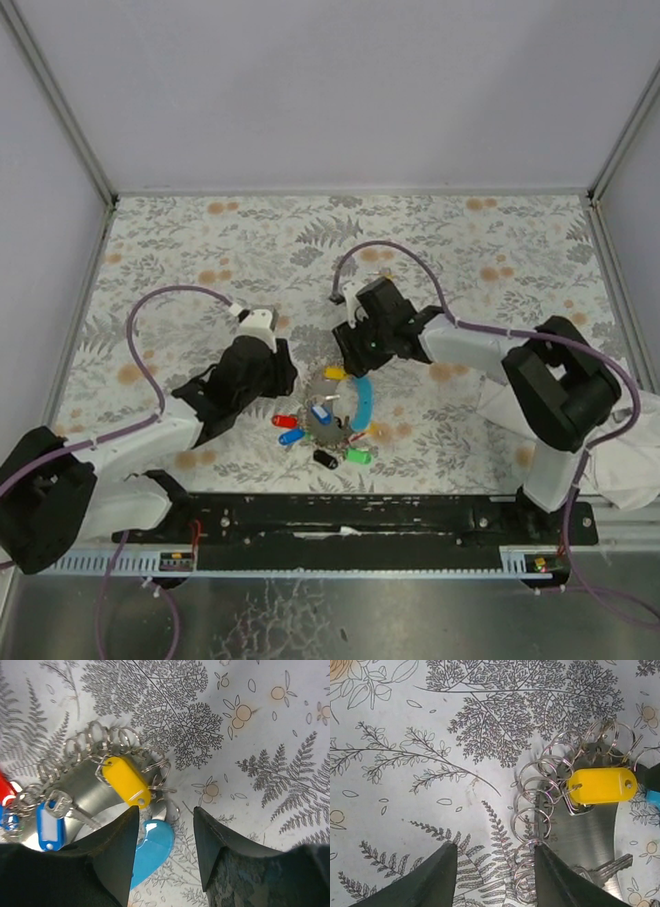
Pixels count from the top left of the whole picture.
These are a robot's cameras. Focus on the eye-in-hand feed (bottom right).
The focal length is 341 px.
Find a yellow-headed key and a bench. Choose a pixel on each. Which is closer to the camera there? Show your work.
Yellow-headed key: at (601, 785), depth ≈ 21.2 cm
Bench: at (352, 709), depth ≈ 18.6 cm
Compare the depths: 18.6 < 21.2
Answer: bench
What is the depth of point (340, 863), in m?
0.180
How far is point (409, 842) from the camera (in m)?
0.190
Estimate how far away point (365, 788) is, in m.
0.186
